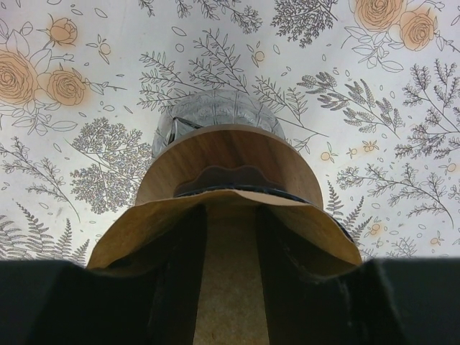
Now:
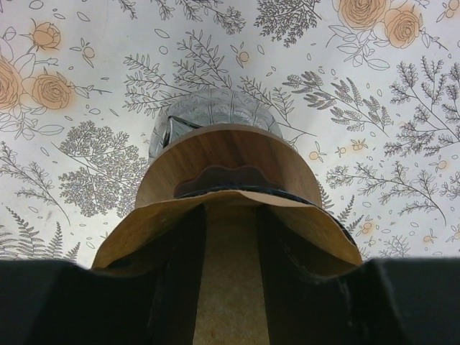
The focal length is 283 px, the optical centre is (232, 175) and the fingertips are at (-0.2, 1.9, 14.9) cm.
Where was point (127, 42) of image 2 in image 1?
[144, 39]
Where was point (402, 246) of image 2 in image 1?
[410, 247]
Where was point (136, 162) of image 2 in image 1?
[148, 160]
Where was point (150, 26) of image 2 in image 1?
[167, 24]
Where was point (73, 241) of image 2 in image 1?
[82, 238]
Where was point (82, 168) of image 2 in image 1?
[94, 165]
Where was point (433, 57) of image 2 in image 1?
[447, 60]
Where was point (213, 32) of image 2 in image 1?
[229, 31]
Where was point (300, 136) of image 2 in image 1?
[313, 136]
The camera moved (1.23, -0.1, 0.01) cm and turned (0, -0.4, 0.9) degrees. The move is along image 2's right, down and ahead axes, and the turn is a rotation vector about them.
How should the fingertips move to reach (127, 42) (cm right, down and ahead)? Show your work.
Match in image 1: (144, 39)
Lens distortion: small
Without the rotation = (144, 39) rotated by (0, 0.4, -0.9) degrees = (144, 41)
Shift in x = 144 - 127 = 17 px
Pixels from centre = 144 - 232 = -88 px
Depth = (focal length · move right - pixels from centre · move ahead) / shift = (283 · 1.23 - (-88) · 0.01) / 17 = (348.09 - (-0.88)) / 17 = 348.97 / 17 = 20.5 cm
Right of the camera ≈ -7.7 cm
Down from the camera ≈ -9.8 cm
Offset = (right, down, depth) - fingertips = (-7.7, -9.8, 20.5) - (-0.2, 1.9, 14.9) = (-7.5, -11.7, 5.6) cm
Between the fingers? no
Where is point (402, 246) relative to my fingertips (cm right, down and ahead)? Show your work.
Match in image 1: (410, 247)
Lens distortion: small, but the shift is too small to rely on once the turn is undone
Estimated depth ≈ 31.5 cm
Right of the camera ≈ 19.2 cm
Down from the camera ≈ 8.0 cm
Offset = (right, down, depth) - fingertips = (19.2, 8.0, 31.5) - (-0.2, 1.9, 14.9) = (19.4, 6.1, 16.6) cm
Between the fingers? no
